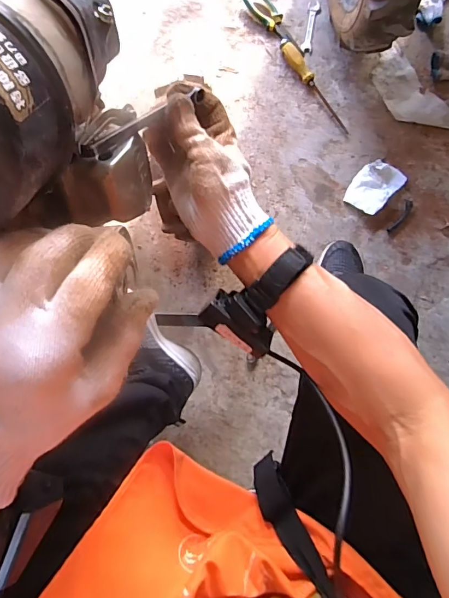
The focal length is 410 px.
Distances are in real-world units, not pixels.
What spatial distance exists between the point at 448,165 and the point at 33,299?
108.4 centimetres

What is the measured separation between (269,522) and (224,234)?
35.8cm

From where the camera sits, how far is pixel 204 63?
37.89 inches

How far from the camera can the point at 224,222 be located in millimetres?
375

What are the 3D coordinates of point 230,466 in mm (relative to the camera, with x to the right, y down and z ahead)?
(16, 356, 1010)

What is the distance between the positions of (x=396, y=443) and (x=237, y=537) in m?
0.243

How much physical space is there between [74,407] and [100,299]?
7.1 cm

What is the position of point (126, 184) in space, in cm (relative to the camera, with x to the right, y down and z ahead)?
(-8.7, -10.4, 34.9)

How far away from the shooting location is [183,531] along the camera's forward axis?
0.555 meters

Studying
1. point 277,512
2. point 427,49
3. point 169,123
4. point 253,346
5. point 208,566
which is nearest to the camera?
point 169,123

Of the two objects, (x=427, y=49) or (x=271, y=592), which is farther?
(x=427, y=49)

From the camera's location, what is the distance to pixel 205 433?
3.320 ft

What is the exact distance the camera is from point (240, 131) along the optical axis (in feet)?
3.191

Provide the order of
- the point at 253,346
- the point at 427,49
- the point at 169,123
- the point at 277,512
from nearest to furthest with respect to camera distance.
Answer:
the point at 169,123, the point at 253,346, the point at 277,512, the point at 427,49

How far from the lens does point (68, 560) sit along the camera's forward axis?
1.396ft

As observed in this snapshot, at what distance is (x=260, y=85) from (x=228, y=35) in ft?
0.543

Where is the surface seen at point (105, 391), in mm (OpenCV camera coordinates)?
(-75, 54, 276)

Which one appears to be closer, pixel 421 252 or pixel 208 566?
pixel 208 566

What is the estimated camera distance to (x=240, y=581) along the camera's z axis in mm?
493

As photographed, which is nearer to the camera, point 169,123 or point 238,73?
point 169,123

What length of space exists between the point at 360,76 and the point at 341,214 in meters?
0.377

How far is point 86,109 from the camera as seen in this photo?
0.249m

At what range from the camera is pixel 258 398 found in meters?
1.014
